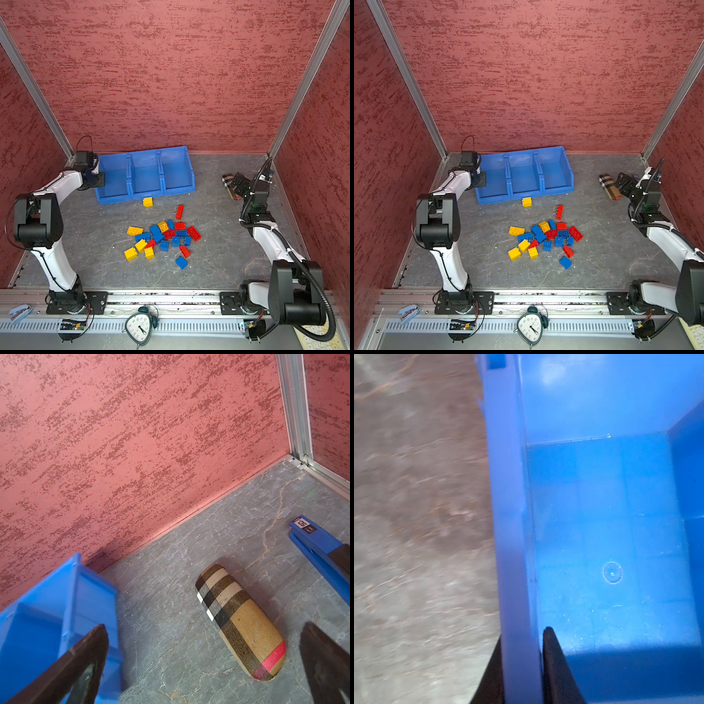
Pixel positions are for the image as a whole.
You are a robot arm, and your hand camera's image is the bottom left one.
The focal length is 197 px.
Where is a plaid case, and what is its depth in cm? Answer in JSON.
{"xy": [240, 624], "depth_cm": 24.6}
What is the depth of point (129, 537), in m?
0.503
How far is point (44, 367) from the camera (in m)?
0.286
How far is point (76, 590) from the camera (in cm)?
31.4
